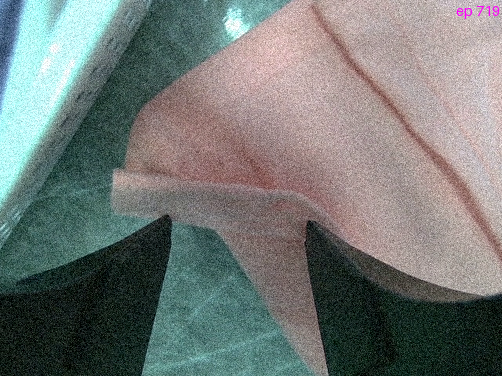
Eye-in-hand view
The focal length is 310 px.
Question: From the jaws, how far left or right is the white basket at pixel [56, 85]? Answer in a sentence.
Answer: Lining my fingers up with the white basket at pixel [56, 85] takes a sideways move of 1.5 inches to the left.

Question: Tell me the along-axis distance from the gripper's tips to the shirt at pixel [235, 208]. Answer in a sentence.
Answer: Counting only the direction the gripper points, the shirt at pixel [235, 208] is ahead of the jaw tips by 0.6 inches.

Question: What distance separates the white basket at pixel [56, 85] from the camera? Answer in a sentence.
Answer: The scene depth at the white basket at pixel [56, 85] is 2.7 inches.

